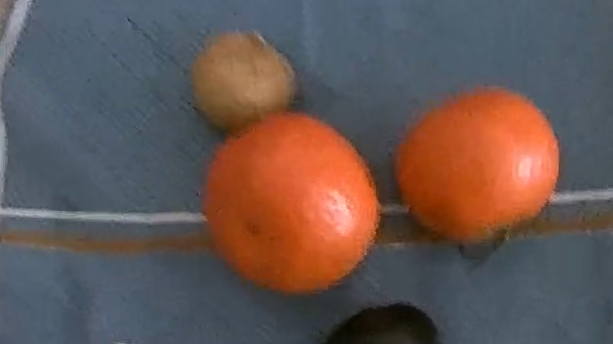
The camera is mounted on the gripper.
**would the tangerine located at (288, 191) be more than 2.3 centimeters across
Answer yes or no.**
Yes.

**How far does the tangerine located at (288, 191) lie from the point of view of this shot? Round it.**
It's about 12 centimeters away.

